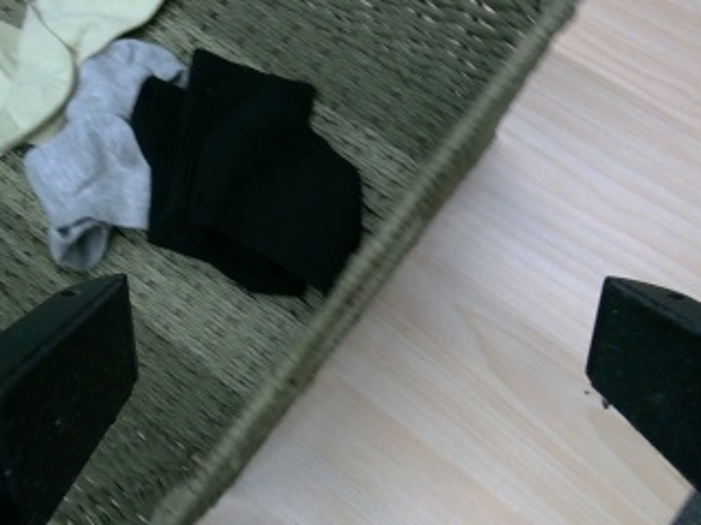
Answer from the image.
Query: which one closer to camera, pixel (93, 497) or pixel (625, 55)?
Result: pixel (93, 497)
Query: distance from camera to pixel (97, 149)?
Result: 25.9 centimetres
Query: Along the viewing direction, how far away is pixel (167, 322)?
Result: 26.6 centimetres
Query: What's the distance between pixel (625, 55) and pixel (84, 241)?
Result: 32.6 centimetres
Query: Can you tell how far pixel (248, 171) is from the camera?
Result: 25.5 centimetres
